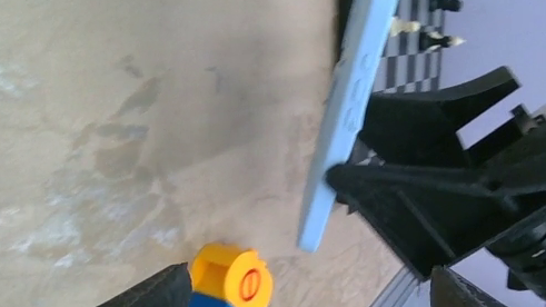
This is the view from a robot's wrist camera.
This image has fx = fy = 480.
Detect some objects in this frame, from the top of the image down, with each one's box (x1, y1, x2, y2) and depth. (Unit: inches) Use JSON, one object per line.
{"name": "white chess piece", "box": [390, 17, 421, 38], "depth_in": 21.0}
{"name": "black chess piece", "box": [418, 30, 451, 51], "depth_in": 24.9}

